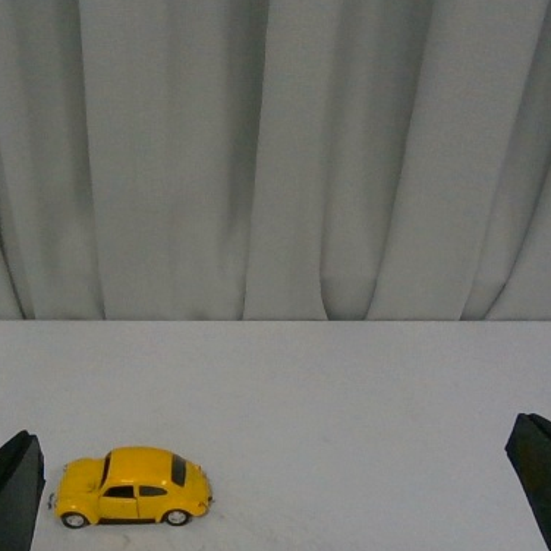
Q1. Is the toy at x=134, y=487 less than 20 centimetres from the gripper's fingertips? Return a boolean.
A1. false

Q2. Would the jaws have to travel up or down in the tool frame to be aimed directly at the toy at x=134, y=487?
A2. down

